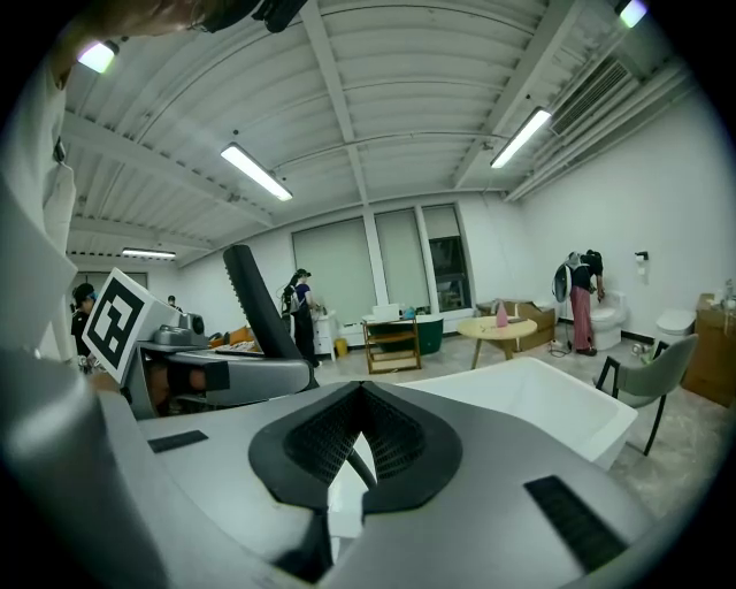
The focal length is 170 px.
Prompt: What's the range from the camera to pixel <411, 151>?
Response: 6.3 feet

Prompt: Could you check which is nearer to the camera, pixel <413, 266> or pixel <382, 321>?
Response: Pixel <382, 321>

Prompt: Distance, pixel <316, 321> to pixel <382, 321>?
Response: 3.9 feet

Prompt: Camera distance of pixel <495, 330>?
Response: 3.3 feet

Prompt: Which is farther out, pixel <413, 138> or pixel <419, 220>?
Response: Pixel <419, 220>

